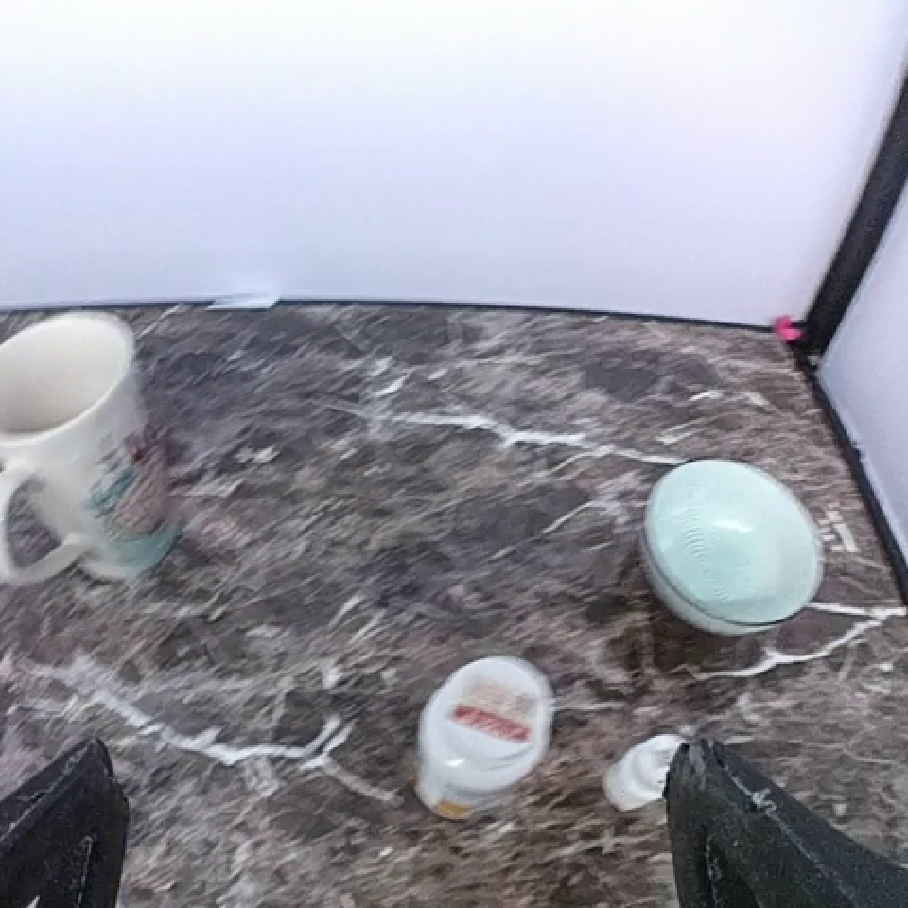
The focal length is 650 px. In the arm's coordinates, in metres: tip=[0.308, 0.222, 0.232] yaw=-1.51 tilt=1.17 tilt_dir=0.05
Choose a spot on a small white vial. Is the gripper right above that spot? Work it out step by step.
Small white vial: pixel (485, 723)
Spot straight below the gripper: (389, 878)
Gap right in the picture: about 0.033 m
Gap up in the picture: about 0.048 m
Picture right, in the arm's axes = (cos(yaw), sin(yaw)) = (cos(-1.51), sin(-1.51)) = (0.061, -0.998)
Picture up, in the arm's axes = (-sin(yaw), cos(yaw)) = (0.998, 0.061)
Move = gap right * picture right + gap up * picture up = 0.033 * (0.061, -0.998) + 0.048 * (0.998, 0.061) = (0.050, -0.030) m
Goal = tip + move = (0.308, 0.222) + (0.050, -0.030) = (0.358, 0.192) m
Distance to move = sqrt(0.050^2 + (-0.030)^2) = 0.058 m
Lined up (within 0.02 m)? 0.058 >= 0.02, so no
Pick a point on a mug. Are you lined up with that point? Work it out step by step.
Mug: pixel (53, 398)
Spot straight below the gripper: (389, 878)
Gap right in the picture: about -0.190 m
Gap up in the picture: about 0.217 m
Picture right, in the arm's axes = (cos(yaw), sin(yaw)) = (cos(-1.51), sin(-1.51)) = (0.061, -0.998)
Picture up, in the arm's axes = (-sin(yaw), cos(yaw)) = (0.998, 0.061)
Move = gap right * picture right + gap up * picture up = -0.190 * (0.061, -0.998) + 0.217 * (0.998, 0.061) = (0.205, 0.203) m
Goal = tip + move = (0.308, 0.222) + (0.205, 0.203) = (0.513, 0.425) m
Distance to move = sqrt(0.205^2 + 0.203^2) = 0.289 m
Lined up (within 0.02 m)? 0.289 >= 0.02, so no
